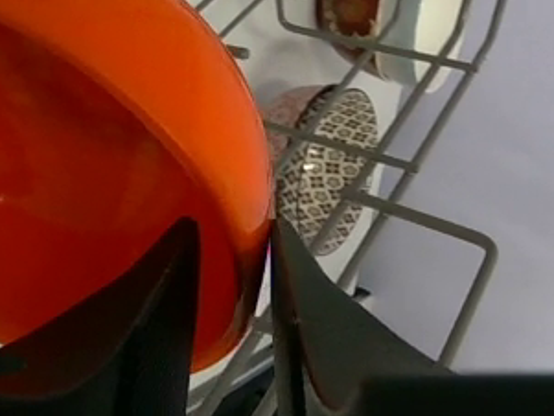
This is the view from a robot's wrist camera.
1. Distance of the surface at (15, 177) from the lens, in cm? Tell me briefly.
The surface at (15, 177) is at a depth of 19 centimeters.
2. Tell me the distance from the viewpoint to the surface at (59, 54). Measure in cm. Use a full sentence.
From the lens, the surface at (59, 54) is about 10 centimeters away.
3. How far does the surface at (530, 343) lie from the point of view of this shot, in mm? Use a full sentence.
From the lens, the surface at (530, 343) is about 808 millimeters away.
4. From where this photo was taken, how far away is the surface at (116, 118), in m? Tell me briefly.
The surface at (116, 118) sits 0.18 meters from the camera.
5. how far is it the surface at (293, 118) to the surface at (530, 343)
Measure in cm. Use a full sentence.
The surface at (530, 343) lies at a distance from the surface at (293, 118) of about 49 centimeters.
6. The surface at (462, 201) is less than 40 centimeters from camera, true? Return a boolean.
False
